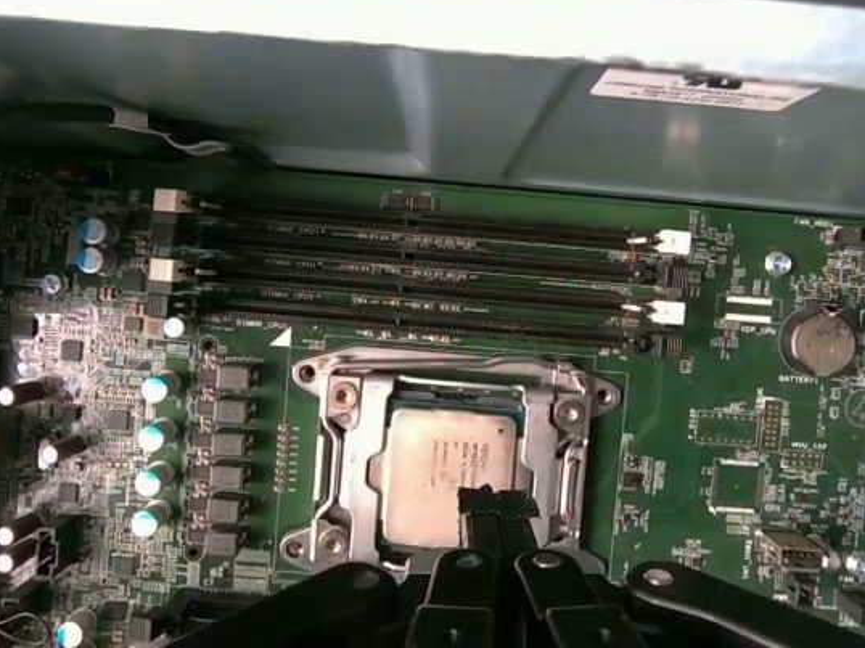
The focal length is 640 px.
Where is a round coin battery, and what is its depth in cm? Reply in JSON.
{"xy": [820, 341], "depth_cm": 19.8}
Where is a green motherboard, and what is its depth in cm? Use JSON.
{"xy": [714, 488], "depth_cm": 20.4}
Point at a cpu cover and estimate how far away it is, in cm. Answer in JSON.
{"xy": [454, 388], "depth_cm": 20.0}
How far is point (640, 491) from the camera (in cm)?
20.3
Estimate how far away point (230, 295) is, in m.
0.20
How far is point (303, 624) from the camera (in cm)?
9.3
